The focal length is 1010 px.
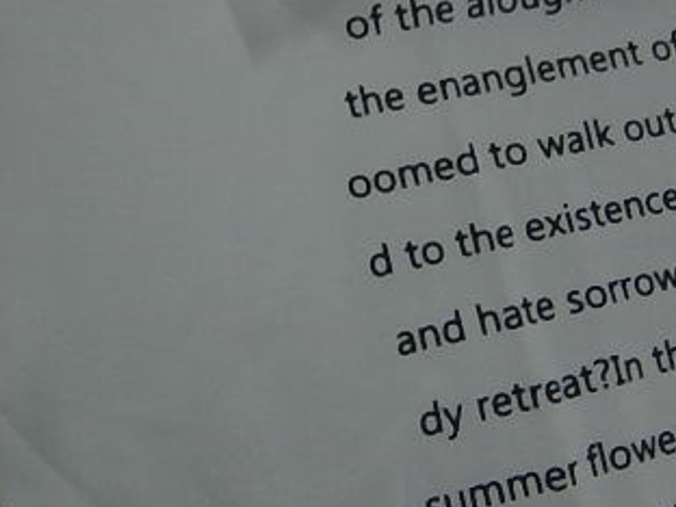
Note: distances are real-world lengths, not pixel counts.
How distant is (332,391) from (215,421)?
0.096 ft

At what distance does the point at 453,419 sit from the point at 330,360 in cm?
3.5

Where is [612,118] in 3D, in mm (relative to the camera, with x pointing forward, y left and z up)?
(272, -72, 36)

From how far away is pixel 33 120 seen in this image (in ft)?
0.754

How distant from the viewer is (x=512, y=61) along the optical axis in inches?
10.40

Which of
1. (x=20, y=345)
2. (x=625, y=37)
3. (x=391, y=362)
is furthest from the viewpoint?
(x=625, y=37)

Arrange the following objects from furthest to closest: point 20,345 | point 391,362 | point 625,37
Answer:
1. point 625,37
2. point 391,362
3. point 20,345

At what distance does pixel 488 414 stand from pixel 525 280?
35 millimetres

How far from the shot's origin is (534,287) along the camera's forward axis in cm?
26.3

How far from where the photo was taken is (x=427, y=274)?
0.836 feet

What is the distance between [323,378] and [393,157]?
5.7cm

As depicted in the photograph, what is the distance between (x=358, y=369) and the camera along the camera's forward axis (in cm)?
24.8

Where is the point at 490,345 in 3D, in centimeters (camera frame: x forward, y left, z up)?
(25.9, -3.8, -2.3)

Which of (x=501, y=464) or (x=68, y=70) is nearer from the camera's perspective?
(x=68, y=70)

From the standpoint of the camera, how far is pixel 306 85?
0.814 feet

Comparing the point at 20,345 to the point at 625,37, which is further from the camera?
the point at 625,37

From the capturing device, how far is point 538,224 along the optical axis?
264mm

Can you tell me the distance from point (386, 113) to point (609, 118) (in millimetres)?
62

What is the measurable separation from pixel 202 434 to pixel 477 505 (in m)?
0.071

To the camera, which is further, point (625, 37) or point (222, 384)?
point (625, 37)

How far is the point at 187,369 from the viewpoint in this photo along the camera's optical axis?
0.775 feet

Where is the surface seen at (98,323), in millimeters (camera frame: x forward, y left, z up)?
(232, 55, -16)

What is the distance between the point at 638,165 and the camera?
27.3 cm
